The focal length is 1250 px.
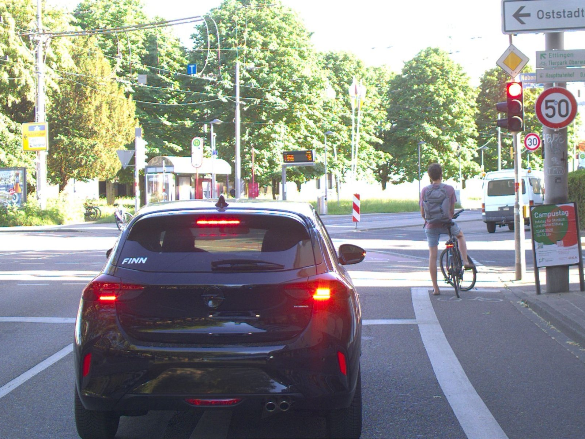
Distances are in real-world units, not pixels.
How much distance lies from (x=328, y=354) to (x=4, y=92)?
5404cm

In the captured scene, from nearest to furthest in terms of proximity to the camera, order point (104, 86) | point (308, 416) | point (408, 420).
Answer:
point (308, 416)
point (408, 420)
point (104, 86)

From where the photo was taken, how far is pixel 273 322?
22.9 ft

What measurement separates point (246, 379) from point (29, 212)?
5012 cm

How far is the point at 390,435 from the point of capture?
7.03m

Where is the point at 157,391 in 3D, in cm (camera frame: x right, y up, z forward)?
(-75, -94, 691)

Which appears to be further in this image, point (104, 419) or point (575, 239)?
point (575, 239)

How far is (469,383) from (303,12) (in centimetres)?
6709

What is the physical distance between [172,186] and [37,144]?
6.83 meters

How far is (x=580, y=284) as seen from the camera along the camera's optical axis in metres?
19.6

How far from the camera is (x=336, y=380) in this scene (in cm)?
703

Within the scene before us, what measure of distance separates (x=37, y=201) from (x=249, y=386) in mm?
50350

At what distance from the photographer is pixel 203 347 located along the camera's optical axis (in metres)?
6.91

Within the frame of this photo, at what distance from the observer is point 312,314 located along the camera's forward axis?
706 centimetres

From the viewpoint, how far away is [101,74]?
207ft

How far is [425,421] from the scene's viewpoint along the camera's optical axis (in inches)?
330

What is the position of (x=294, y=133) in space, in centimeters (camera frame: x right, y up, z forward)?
(12, 520, 7604)

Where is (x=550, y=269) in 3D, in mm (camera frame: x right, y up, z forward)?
(4898, -933, 23780)

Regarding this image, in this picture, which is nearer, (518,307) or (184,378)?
(184,378)

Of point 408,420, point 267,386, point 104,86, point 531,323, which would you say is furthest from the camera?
point 104,86

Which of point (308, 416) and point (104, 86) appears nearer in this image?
point (308, 416)

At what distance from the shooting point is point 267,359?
685cm

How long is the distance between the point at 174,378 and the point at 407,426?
6.37 ft
